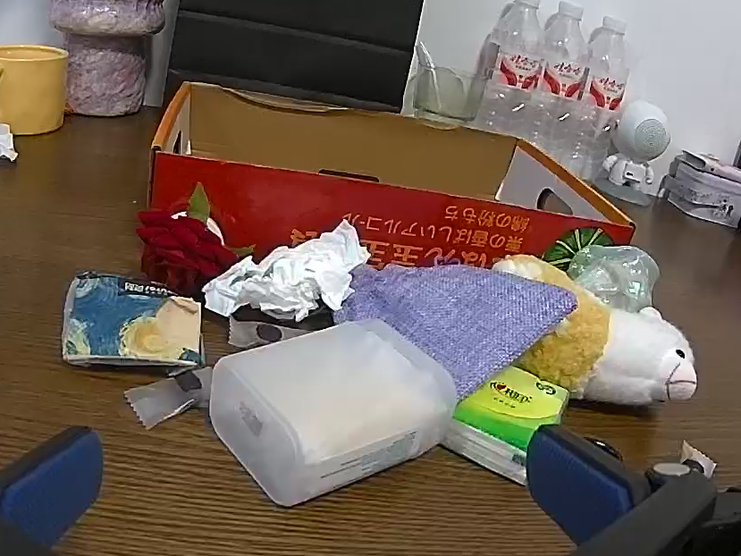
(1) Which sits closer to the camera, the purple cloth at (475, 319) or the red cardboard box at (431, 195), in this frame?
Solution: The purple cloth is nearer the lens.
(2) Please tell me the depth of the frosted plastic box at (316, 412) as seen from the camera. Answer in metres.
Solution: It's 0.246 metres away.
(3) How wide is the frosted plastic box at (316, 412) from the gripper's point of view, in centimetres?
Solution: 6.5 centimetres or so.
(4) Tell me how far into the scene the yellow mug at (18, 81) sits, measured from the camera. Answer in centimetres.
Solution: 57.6 centimetres or so.
